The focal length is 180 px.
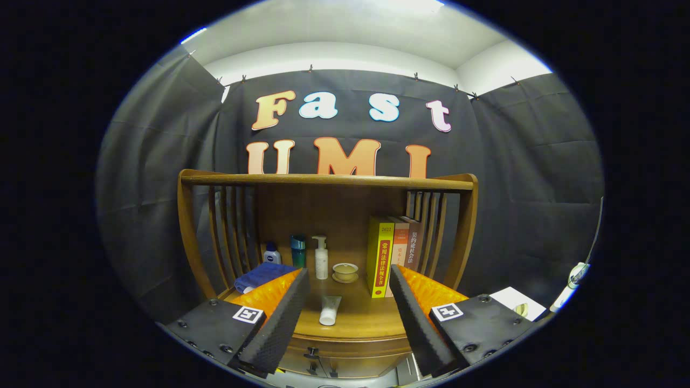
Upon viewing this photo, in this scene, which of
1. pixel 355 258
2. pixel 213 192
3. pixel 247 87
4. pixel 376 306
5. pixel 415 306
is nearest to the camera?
pixel 415 306

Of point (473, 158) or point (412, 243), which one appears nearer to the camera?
point (412, 243)

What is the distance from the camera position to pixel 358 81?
2.619ft

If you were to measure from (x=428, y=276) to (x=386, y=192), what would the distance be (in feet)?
1.123

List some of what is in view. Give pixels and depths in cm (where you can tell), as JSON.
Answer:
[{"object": "dark handle", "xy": [311, 353]}, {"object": "small white bottle", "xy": [271, 253], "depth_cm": 55.7}, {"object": "curved slatted wooden rail", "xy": [328, 180], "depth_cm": 24.1}, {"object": "saucer", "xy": [342, 282], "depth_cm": 53.4}, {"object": "folded blue cloth", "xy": [259, 276], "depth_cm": 42.0}, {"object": "dark green bottle", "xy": [297, 249], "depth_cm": 54.3}]

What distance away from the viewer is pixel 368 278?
53.0 centimetres

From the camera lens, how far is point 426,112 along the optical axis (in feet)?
2.770

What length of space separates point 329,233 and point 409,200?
0.981ft

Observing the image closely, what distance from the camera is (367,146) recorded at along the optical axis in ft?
2.750

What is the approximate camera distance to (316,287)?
0.507m

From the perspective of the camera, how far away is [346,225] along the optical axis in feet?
1.953

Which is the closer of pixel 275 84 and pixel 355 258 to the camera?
pixel 355 258

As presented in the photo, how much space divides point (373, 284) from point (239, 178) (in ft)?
1.452

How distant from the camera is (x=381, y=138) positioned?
0.837m

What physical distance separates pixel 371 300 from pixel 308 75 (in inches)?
51.93

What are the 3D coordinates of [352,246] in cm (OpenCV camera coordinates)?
(1.0, 17.9, 59.7)

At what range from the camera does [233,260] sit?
1.355 feet

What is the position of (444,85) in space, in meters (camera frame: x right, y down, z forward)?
(0.662, -0.930, 0.830)
